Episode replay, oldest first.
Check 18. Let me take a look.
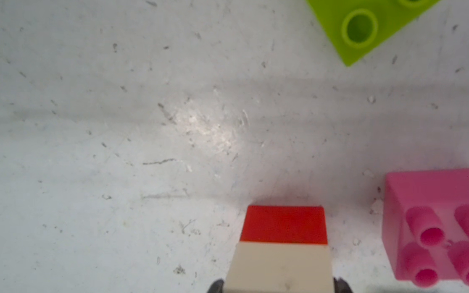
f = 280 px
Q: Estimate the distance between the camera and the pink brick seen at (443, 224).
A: 82 millimeters
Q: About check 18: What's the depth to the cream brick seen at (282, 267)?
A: 85 millimeters
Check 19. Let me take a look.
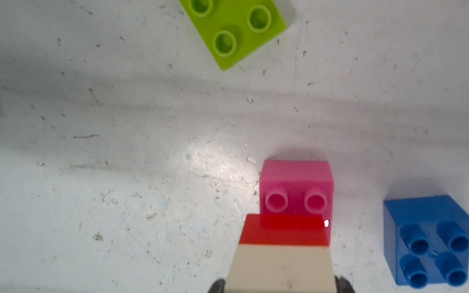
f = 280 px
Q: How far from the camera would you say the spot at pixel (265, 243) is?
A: 98 millimeters
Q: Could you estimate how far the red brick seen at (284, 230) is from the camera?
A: 105 millimeters
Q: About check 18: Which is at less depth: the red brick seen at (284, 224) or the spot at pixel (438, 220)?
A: the spot at pixel (438, 220)
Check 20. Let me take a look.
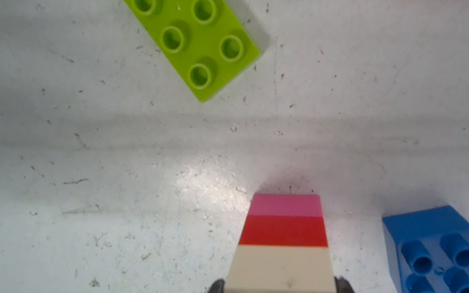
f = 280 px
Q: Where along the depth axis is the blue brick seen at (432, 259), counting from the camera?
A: 98 millimeters
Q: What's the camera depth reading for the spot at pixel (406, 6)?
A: 98 millimeters
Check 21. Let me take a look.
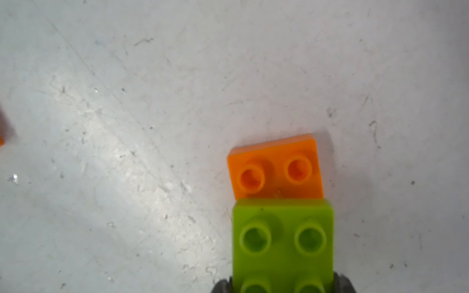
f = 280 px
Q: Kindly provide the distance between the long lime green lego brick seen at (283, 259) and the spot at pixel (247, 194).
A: 26 millimeters
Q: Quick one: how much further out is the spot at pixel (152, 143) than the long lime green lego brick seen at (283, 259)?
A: 29 millimeters
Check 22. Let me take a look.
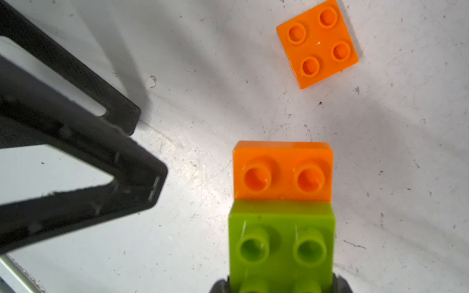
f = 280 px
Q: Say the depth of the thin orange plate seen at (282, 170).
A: 88 millimeters
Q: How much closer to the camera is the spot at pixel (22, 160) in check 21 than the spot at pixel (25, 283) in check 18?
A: 45 millimeters
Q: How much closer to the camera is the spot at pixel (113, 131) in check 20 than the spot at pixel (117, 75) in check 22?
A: 28 millimeters
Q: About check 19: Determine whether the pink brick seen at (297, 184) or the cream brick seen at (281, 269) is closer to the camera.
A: the cream brick
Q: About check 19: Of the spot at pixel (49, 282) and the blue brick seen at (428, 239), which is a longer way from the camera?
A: the spot at pixel (49, 282)
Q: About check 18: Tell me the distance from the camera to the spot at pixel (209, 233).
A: 128 millimeters
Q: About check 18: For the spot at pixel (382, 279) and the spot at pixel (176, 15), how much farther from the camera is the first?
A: 25 millimeters
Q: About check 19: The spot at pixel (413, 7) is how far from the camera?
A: 102 millimeters
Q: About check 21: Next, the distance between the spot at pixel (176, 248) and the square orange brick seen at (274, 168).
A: 53 millimeters
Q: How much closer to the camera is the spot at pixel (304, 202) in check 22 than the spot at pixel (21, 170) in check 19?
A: 78 millimeters
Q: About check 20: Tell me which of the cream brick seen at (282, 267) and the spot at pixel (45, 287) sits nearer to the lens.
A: the cream brick seen at (282, 267)
